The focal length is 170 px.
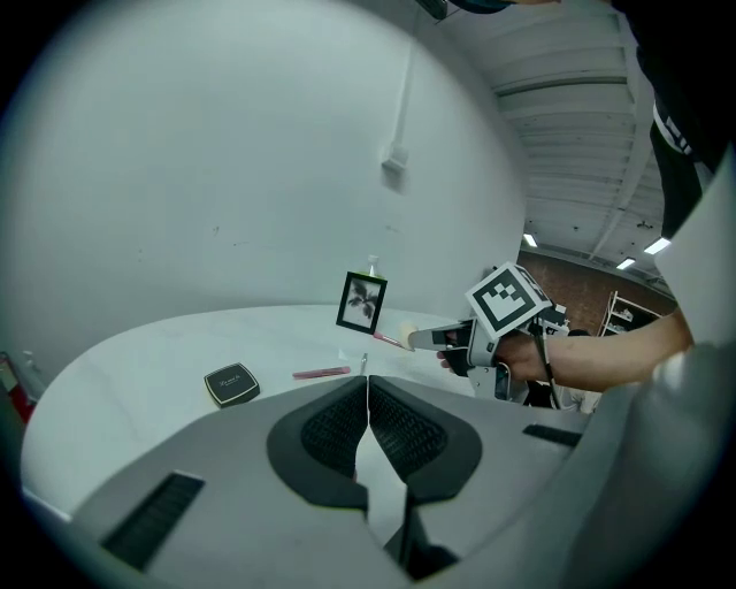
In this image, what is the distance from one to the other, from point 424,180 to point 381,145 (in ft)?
0.834

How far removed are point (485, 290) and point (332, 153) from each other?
58.4 cm

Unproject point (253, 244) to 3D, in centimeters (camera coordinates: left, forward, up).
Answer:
(32.3, 45.0, 13.1)

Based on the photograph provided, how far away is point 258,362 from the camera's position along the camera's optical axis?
278mm

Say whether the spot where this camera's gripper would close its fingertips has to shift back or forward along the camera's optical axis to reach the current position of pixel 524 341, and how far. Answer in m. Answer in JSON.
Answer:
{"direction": "forward", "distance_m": 0.054}

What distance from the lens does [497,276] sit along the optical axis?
0.565 feet

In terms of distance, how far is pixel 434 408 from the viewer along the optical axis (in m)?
0.061

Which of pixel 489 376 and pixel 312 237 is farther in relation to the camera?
pixel 312 237

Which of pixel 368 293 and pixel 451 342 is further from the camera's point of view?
pixel 368 293

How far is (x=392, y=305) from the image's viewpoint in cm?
78.6

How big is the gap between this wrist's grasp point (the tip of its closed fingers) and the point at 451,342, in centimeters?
16.1

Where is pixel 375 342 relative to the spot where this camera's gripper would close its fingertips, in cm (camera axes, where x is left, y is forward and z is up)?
(-1.9, 33.1, -8.4)

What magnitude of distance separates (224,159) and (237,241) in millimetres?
238

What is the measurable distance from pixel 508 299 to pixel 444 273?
2.705ft

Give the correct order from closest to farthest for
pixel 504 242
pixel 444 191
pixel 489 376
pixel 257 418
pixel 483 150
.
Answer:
pixel 257 418
pixel 489 376
pixel 444 191
pixel 483 150
pixel 504 242

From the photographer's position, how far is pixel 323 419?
0.206ft

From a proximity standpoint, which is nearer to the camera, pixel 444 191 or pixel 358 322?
pixel 358 322

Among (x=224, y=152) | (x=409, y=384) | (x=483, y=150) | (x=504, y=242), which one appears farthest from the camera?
(x=504, y=242)

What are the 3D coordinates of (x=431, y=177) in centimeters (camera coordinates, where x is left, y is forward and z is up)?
(-30.8, 69.5, 51.5)

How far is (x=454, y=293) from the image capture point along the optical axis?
1041mm

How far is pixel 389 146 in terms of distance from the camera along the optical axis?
1.726ft

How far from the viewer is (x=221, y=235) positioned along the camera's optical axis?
0.395 metres

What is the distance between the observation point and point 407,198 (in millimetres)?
665

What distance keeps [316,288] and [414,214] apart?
20.08 inches

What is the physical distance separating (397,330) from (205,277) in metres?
0.597

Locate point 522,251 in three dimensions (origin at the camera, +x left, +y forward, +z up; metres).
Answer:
(-4.223, 3.679, 1.021)

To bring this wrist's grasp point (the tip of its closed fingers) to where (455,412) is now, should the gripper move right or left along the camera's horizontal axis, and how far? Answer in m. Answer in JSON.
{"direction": "right", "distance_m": 0.028}
